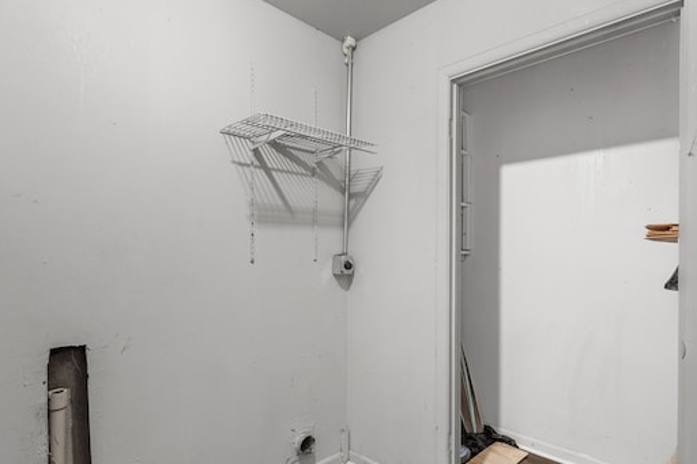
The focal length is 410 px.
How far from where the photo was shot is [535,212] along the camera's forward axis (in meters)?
2.55

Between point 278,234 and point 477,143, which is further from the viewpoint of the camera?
point 477,143

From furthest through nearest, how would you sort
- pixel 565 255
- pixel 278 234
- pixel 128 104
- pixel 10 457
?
pixel 565 255 > pixel 278 234 > pixel 128 104 > pixel 10 457

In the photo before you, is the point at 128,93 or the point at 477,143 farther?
the point at 477,143

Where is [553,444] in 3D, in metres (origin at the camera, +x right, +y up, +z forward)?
(1.19, -1.25, 2.40)

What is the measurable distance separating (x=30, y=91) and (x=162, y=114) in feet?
1.37

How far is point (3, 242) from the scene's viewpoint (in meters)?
1.15

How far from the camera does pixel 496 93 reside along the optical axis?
9.02ft

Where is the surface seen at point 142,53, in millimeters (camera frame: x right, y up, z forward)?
(-765, 656, 1489)

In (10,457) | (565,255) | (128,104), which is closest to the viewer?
(10,457)

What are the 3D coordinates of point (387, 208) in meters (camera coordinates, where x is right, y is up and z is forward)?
(0.19, 0.11, 2.11)

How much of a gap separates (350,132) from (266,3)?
0.73 meters

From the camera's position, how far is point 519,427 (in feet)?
8.30

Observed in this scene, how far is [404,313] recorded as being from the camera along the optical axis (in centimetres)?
201

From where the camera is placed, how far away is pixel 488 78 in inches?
73.9

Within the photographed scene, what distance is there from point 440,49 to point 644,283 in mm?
1570

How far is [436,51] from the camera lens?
1.95 meters

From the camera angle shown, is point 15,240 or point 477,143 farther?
point 477,143

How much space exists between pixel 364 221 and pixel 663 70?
1.66 m

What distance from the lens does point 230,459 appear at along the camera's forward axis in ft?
5.52

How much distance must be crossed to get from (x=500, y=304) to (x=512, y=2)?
1.70 m

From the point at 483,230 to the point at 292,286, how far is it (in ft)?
4.70

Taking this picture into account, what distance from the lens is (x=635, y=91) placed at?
225 centimetres
